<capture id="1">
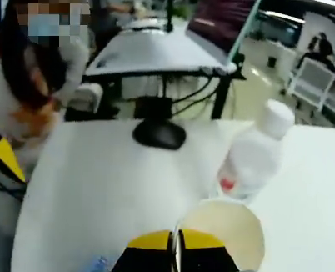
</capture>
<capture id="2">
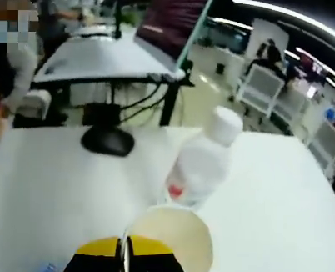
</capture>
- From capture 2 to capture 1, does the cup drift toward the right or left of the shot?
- Right.
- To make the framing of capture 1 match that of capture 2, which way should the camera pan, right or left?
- Right.
